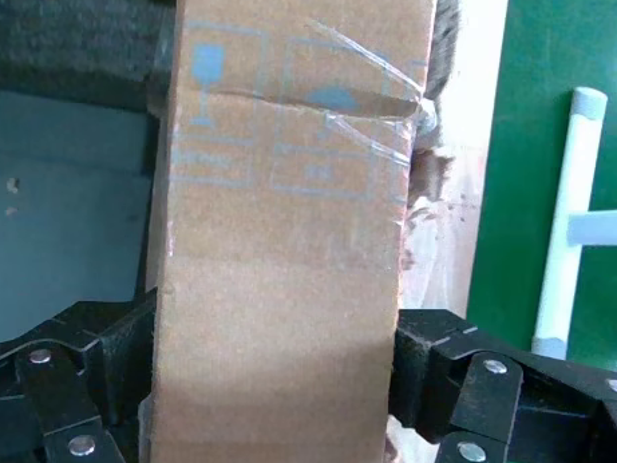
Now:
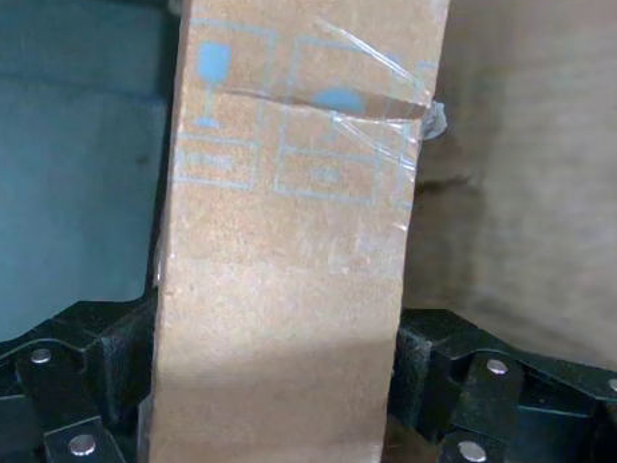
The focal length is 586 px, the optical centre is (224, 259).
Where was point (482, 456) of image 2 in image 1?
on the gripper
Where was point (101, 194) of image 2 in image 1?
[102, 243]
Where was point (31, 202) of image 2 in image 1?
[50, 248]
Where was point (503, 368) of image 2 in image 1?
on the gripper
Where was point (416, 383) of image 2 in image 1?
on the gripper
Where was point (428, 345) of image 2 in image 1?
on the gripper
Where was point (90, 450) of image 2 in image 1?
on the gripper
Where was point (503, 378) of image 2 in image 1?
on the gripper
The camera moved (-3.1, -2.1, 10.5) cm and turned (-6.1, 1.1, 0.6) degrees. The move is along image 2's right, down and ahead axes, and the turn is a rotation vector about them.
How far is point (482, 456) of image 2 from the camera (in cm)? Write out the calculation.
Match in image 1: it moves with the camera, so can't triangulate
Depth by eye ≈ 8.6 cm
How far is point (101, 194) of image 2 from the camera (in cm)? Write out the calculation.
Match in image 1: (102, 243)
Lens distortion: small
Corrected for the turn = (102, 243) rotated by (6.1, -1.1, -0.6) degrees = (89, 181)
Parallax in y = 181 − 194 = -13 px
Pixels from centre = 181 − 259 = -78 px
Depth = (focal length × move down − pixels from centre × move ahead) / parallax = (586 × (-2.1) − (-78) × 10.5) / (-13) = (-1230.6 − (-819)) / (-13) = -411.6 / (-13) = 31.7 cm
